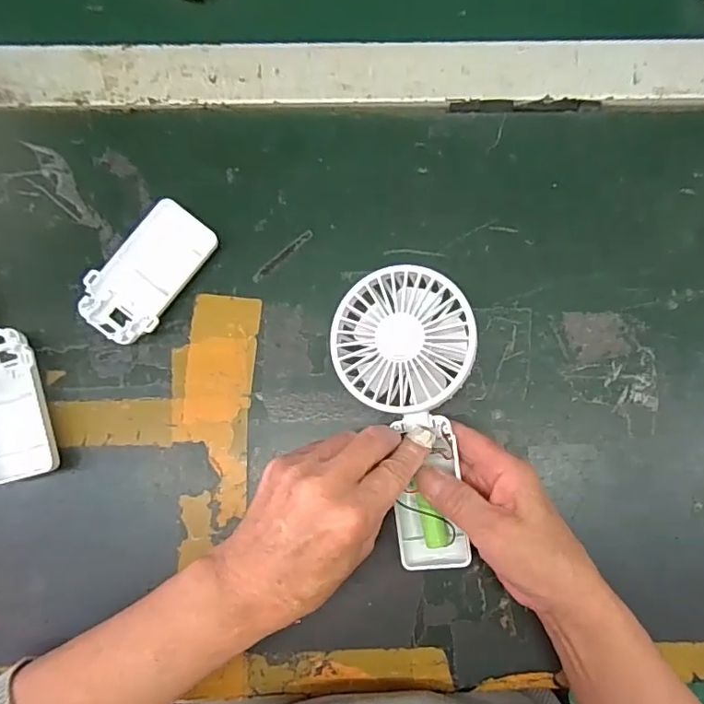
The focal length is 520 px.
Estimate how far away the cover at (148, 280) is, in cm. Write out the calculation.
Opposite edges: (190, 213), (97, 330)
True span: about 10.0 cm
Span in pixels = sqrt((190 - 97)^2 + (330 - 213)^2) = 149 px
Distance = focal length * true span / span in pixels = 520 * 10.0 / 149 = 34.9 cm
